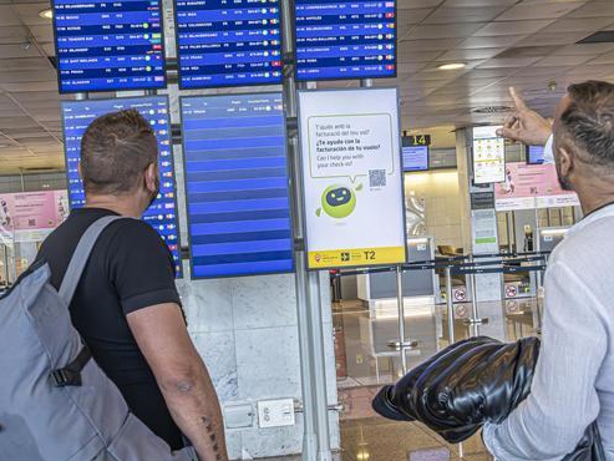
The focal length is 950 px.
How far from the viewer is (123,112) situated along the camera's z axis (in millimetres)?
2128

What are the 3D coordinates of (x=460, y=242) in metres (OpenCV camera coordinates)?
(4.18, 0.33, 26.07)

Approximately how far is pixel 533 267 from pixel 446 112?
7.62 meters

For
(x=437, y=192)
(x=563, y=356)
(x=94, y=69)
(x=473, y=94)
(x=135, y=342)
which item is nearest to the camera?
(x=563, y=356)

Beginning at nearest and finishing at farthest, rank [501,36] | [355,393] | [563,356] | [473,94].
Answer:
1. [563,356]
2. [355,393]
3. [501,36]
4. [473,94]

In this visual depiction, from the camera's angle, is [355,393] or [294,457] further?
[355,393]

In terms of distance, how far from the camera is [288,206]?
195 inches

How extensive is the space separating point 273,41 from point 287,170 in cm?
67

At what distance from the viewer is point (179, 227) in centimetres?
539

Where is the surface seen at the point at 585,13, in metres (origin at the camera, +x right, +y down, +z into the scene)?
(2.64, -2.06, 9.08)

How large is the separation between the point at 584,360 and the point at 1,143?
1695 cm

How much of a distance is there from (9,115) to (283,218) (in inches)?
396

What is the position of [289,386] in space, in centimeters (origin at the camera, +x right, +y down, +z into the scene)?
(-10, 93, 562)

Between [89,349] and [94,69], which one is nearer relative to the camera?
[89,349]

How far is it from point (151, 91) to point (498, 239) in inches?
682

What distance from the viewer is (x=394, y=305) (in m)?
15.5

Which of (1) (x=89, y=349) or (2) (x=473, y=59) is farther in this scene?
(2) (x=473, y=59)

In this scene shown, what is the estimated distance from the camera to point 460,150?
20.8 meters

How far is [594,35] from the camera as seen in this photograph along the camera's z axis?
34.2ft

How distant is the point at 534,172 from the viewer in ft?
55.4

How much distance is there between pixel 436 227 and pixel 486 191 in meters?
6.35

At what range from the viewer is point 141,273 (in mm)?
1907

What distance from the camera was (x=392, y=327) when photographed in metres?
13.4
